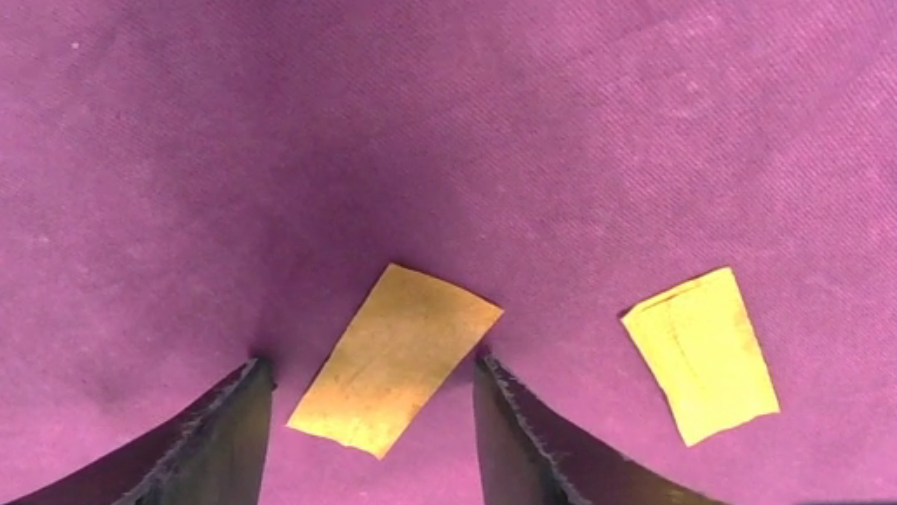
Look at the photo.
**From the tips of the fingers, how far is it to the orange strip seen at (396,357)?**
about 0.2 inches

